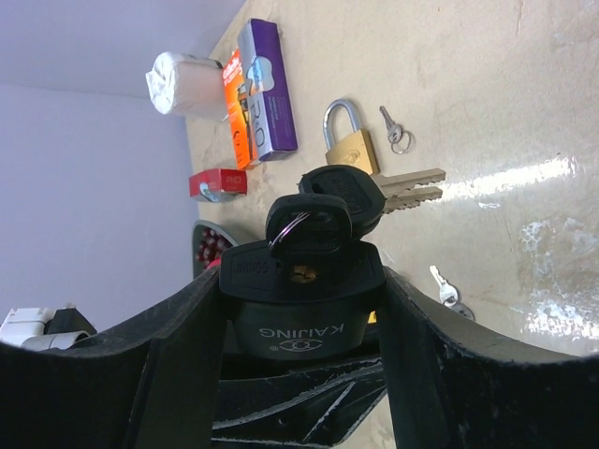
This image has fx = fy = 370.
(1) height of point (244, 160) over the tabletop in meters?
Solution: ~0.023 m
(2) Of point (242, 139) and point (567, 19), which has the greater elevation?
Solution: point (242, 139)
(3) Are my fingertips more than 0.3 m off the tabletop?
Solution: no
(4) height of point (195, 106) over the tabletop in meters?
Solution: ~0.068 m
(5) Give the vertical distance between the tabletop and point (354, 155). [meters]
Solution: ~0.016 m
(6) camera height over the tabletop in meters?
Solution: ~0.288 m
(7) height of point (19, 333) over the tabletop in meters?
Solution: ~0.306 m
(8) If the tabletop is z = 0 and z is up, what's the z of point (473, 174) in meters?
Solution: ~0.000 m
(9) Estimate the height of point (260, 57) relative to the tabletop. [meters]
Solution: ~0.033 m
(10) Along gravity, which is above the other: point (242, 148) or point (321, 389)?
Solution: point (321, 389)
